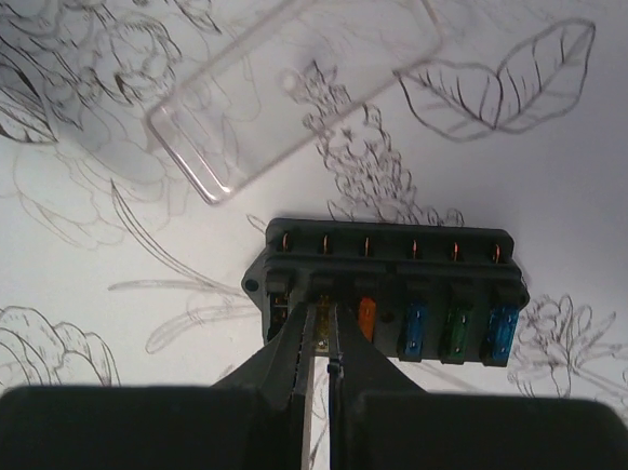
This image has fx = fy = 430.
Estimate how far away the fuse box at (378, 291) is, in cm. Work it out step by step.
Real size ≈ 10.6 cm
Opposite edges: (242, 283), (529, 300)
Apparent size = √((529 - 242)² + (300 - 283)²) = 288 px
Depth = focal length × real size / apparent size = 430 × 10.6 / 288 = 15.8 cm
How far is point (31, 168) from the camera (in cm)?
16.7
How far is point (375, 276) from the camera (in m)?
0.15
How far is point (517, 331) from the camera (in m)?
0.18
